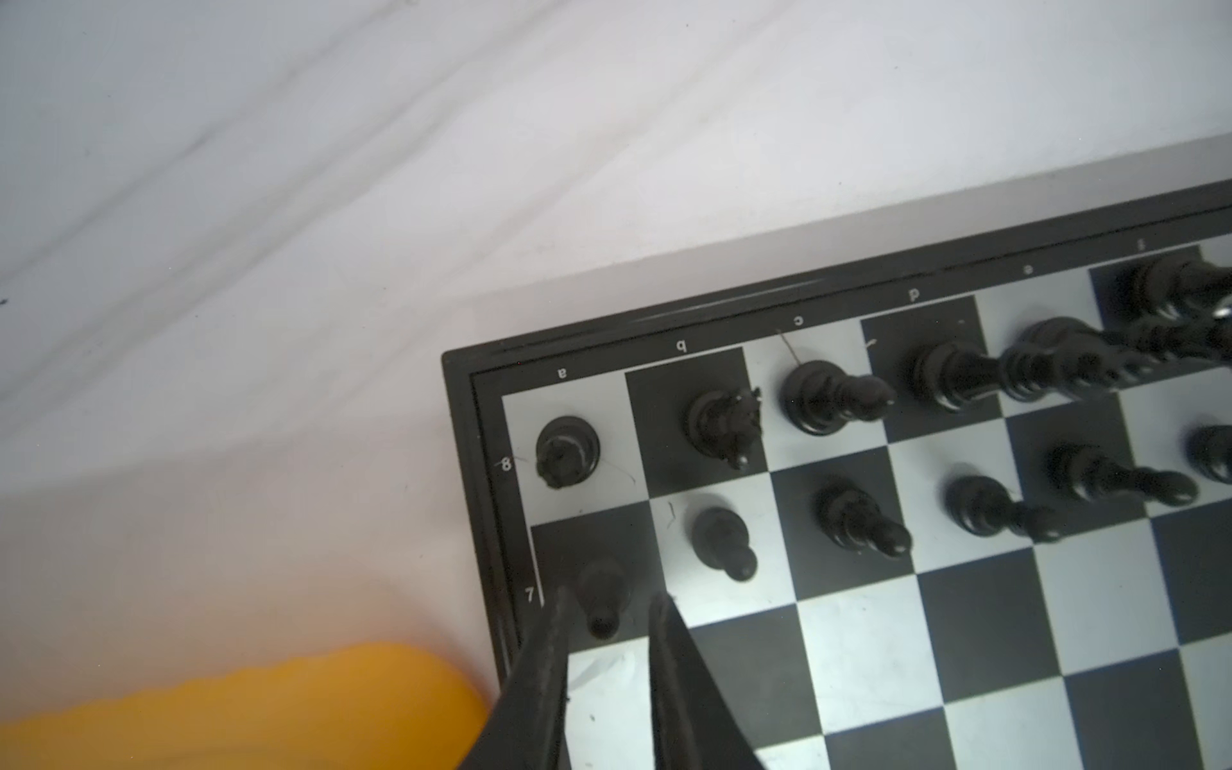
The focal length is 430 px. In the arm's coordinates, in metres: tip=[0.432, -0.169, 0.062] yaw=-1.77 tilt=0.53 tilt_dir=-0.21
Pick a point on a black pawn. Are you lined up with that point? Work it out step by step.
Black pawn: at (600, 579)
Going straight down, the gripper lands at: (605, 586)
Offset right in the picture ~ -0.001 m
Offset up in the picture ~ 0.000 m
Picture right, in the arm's axes = (cos(yaw), sin(yaw)) = (cos(-1.77), sin(-1.77)) = (-0.198, -0.980)
Picture up, in the arm's axes = (-sin(yaw), cos(yaw)) = (0.980, -0.198)
Move = offset right * picture right + offset up * picture up = -0.001 * (-0.198, -0.980) + 0.000 * (0.980, -0.198) = (0.000, 0.001) m
Goal = tip + move = (0.432, -0.169) + (0.000, 0.001) = (0.432, -0.168) m
Length of the move = sqrt(0.000**2 + 0.001**2) = 0.001 m
Lined up (within 0.02 m)? 0.001 < 0.02, so yes
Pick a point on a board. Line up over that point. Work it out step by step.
Board: at (480, 506)
Going straight down, the gripper lands at: (605, 586)
Offset right in the picture ~ -0.036 m
Offset up in the picture ~ 0.017 m
Picture right, in the arm's axes = (cos(yaw), sin(yaw)) = (cos(-1.77), sin(-1.77)) = (-0.198, -0.980)
Picture up, in the arm's axes = (-sin(yaw), cos(yaw)) = (0.980, -0.198)
Move = offset right * picture right + offset up * picture up = -0.036 * (-0.198, -0.980) + 0.017 * (0.980, -0.198) = (0.024, 0.032) m
Goal = tip + move = (0.432, -0.169) + (0.024, 0.032) = (0.456, -0.137) m
Length of the move = sqrt(0.024**2 + 0.032**2) = 0.040 m
Already lined up (within 0.02 m)? 0.040 >= 0.02, so no
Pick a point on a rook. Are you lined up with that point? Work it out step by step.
Rook: at (566, 453)
Going straight down, the gripper lands at: (605, 586)
Offset right in the picture ~ -0.010 m
Offset up in the picture ~ 0.034 m
Picture right, in the arm's axes = (cos(yaw), sin(yaw)) = (cos(-1.77), sin(-1.77)) = (-0.198, -0.980)
Picture up, in the arm's axes = (-sin(yaw), cos(yaw)) = (0.980, -0.198)
Move = offset right * picture right + offset up * picture up = -0.010 * (-0.198, -0.980) + 0.034 * (0.980, -0.198) = (0.035, 0.003) m
Goal = tip + move = (0.432, -0.169) + (0.035, 0.003) = (0.467, -0.166) m
Length of the move = sqrt(0.035**2 + 0.003**2) = 0.035 m
Lined up (within 0.02 m)? 0.035 >= 0.02, so no
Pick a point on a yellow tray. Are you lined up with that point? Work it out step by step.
Yellow tray: at (233, 713)
Going straight down, the gripper lands at: (605, 586)
Offset right in the picture ~ -0.117 m
Offset up in the picture ~ -0.046 m
Picture right, in the arm's axes = (cos(yaw), sin(yaw)) = (cos(-1.77), sin(-1.77)) = (-0.198, -0.980)
Picture up, in the arm's axes = (-sin(yaw), cos(yaw)) = (0.980, -0.198)
Move = offset right * picture right + offset up * picture up = -0.117 * (-0.198, -0.980) + (-0.046) * (0.980, -0.198) = (-0.022, 0.124) m
Goal = tip + move = (0.432, -0.169) + (-0.022, 0.124) = (0.410, -0.045) m
Length of the move = sqrt((-0.022)**2 + 0.124**2) = 0.126 m
Lined up (within 0.02 m)? 0.126 >= 0.02, so no
